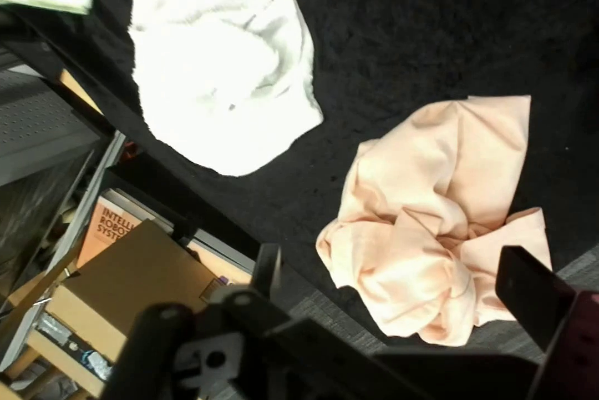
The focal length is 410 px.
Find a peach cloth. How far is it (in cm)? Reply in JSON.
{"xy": [411, 242], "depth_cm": 36.2}
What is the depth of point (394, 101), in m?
0.39
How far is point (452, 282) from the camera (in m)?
0.36
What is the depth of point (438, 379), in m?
0.09
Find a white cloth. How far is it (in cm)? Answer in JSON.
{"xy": [224, 50], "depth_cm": 34.3}
